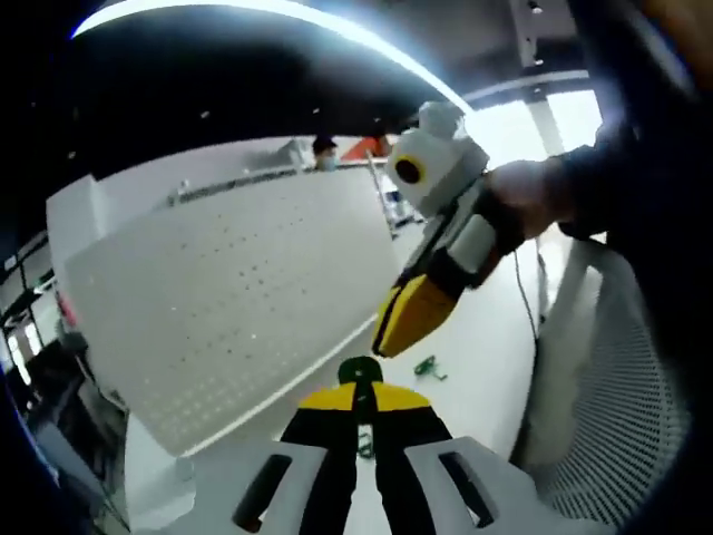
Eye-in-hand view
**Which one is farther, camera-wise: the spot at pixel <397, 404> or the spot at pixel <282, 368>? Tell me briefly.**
The spot at pixel <282, 368> is the more distant one.

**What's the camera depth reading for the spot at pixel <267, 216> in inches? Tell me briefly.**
I'd say 15.5 in.

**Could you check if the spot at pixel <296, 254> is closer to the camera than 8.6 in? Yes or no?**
no

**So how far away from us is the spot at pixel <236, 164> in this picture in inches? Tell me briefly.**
Around 96.8 in.

